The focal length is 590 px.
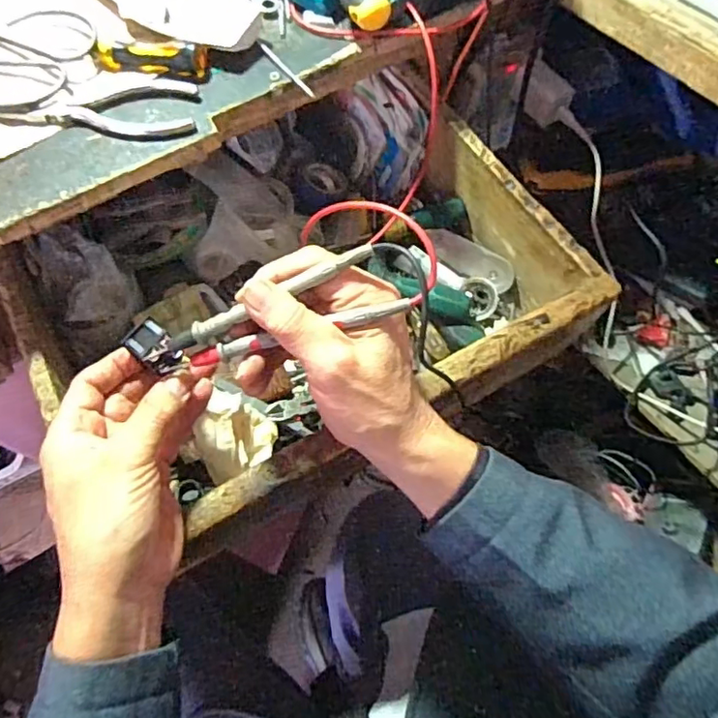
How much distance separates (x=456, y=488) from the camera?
1.153 ft

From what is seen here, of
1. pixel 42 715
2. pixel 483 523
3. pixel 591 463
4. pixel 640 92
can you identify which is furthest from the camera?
pixel 591 463

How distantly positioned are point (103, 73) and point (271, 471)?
0.308 meters

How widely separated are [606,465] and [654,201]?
0.355 m

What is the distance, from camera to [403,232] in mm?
529

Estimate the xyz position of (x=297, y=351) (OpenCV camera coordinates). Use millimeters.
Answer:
(-35, -5, 316)

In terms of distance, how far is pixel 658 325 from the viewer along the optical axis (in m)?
0.766

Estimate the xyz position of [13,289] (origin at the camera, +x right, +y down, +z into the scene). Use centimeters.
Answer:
(-26.3, -5.1, 41.0)

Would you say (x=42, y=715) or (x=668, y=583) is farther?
(x=668, y=583)

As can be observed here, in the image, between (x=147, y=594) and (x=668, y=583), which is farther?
(x=668, y=583)

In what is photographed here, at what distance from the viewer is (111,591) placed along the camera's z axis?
11.59 inches

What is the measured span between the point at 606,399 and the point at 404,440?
65.3cm

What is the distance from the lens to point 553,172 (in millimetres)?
768

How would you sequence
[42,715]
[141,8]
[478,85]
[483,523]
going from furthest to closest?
1. [478,85]
2. [141,8]
3. [483,523]
4. [42,715]

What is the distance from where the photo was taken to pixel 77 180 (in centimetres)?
35.1

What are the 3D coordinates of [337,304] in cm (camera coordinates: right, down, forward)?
(-1.5, -3.2, 33.0)

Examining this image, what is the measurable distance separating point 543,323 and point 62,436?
319 millimetres

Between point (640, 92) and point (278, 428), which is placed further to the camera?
point (640, 92)

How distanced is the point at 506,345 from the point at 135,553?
26.6cm

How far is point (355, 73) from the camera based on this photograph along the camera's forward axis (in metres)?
0.487

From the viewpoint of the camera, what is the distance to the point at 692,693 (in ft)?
1.182

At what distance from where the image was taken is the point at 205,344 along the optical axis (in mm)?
335

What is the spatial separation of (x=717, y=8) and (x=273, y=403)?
0.420 m
